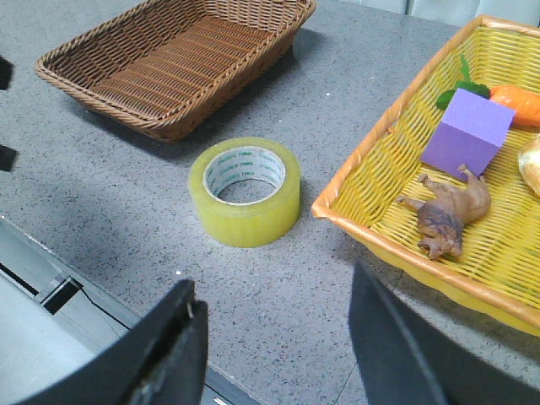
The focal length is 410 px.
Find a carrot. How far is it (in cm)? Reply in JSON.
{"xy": [518, 99], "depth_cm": 45.6}
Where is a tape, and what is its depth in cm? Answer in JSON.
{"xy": [251, 224], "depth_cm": 38.1}
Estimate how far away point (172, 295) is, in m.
0.100
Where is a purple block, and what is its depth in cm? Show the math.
Position in the image: (469, 135)
Edge pixels: (449, 173), (488, 99)
Span in the image = √((488 − 449)² + (173 − 99)²) = 84 px
Real span ≈ 8.2 cm
Depth = focal length × real span ÷ span in the image = 410 × 8.2 ÷ 84 = 40.0 cm
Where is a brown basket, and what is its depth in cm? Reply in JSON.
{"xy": [158, 67], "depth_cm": 61.3}
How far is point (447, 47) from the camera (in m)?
0.490
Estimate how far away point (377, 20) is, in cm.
69.6
